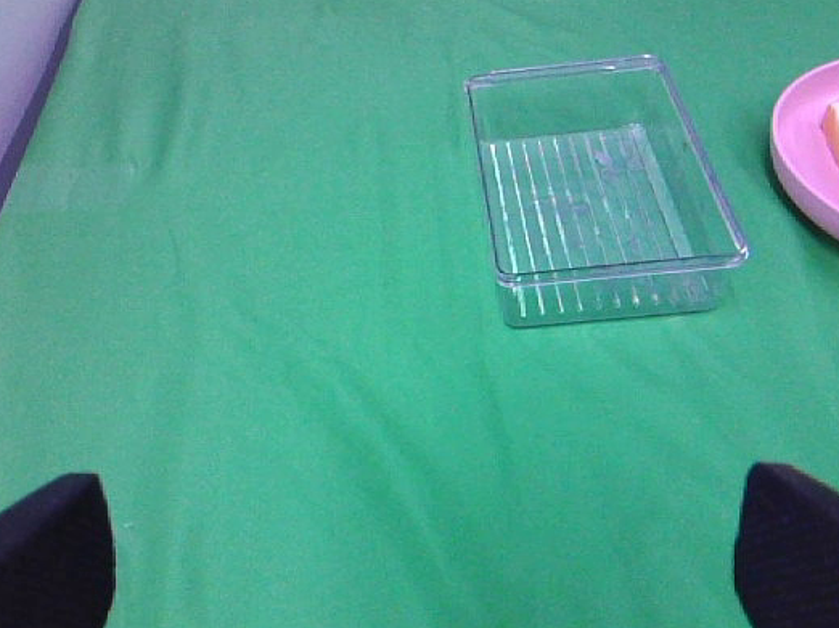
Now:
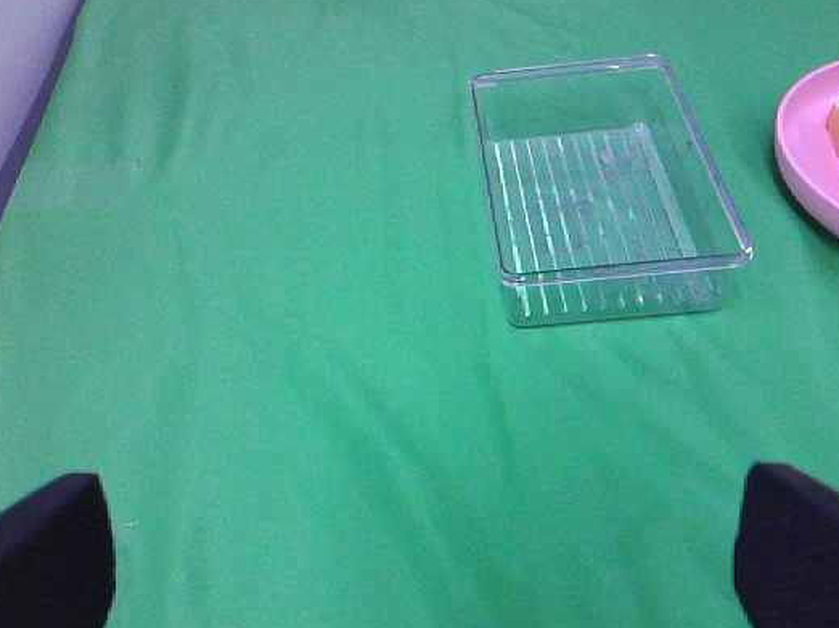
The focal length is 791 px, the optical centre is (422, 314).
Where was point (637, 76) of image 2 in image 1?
[632, 77]
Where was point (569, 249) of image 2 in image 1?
[565, 250]
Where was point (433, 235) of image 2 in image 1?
[429, 236]
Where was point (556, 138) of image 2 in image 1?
[552, 139]
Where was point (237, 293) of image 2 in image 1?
[233, 294]
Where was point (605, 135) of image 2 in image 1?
[600, 136]
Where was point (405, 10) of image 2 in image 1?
[402, 10]
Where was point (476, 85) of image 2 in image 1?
[472, 86]
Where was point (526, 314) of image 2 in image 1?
[522, 314]
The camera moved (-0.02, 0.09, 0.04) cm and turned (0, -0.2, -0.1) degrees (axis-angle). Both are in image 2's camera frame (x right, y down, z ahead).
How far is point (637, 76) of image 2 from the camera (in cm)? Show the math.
Match in image 1: (632, 77)
Lens distortion: small
Without the rotation = (632, 77) rotated by (0, 0.2, 0.1) degrees = (635, 77)
Shift in x = 635 - 637 = -2 px, too small to triangulate
Depth by eye ≈ 54.9 cm
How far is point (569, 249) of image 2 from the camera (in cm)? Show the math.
Match in image 1: (565, 250)
Lens distortion: small
Without the rotation = (565, 250) rotated by (0, 0.2, 0.1) degrees = (568, 250)
Shift in x = 568 - 569 = -1 px, too small to triangulate
Depth by eye ≈ 49.1 cm
